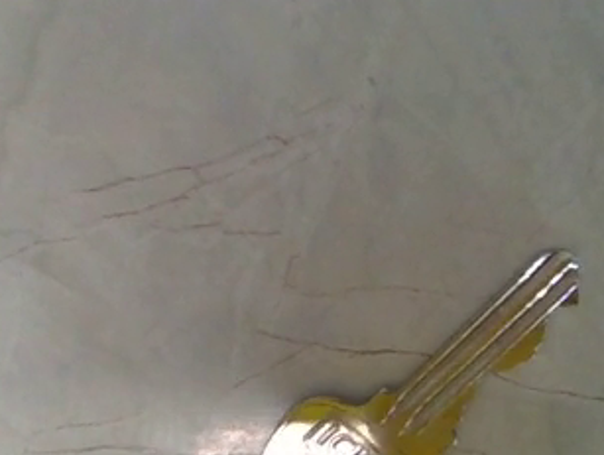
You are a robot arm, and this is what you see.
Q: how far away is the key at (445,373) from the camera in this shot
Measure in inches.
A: 4.0 in
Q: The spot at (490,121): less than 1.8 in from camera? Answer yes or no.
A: no
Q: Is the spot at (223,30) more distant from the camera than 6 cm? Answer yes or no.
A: yes
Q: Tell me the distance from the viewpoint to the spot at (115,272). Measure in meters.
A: 0.112 m
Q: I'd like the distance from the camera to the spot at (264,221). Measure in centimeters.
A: 10.3 cm
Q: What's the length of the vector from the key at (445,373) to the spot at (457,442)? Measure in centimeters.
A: 1.0 cm
